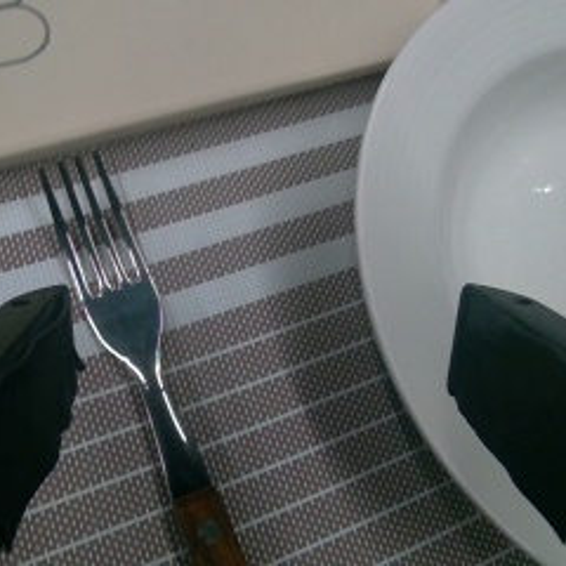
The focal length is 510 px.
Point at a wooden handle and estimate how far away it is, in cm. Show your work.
Pixel: (201, 512)
Endpoints: (186, 539), (231, 524)
Apparent span = sqrt((231 - 186)^2 + (539 - 524)^2) = 47 px
True span: about 1.3 cm
Depth = focal length * true span / apparent span = 510 * 1.3 / 47 = 14.1 cm
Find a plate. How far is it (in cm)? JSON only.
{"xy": [538, 192], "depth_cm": 18.5}
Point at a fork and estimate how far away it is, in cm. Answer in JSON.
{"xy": [107, 265], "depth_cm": 16.6}
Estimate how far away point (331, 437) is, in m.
0.16
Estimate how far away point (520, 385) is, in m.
0.08
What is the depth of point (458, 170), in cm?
17.0
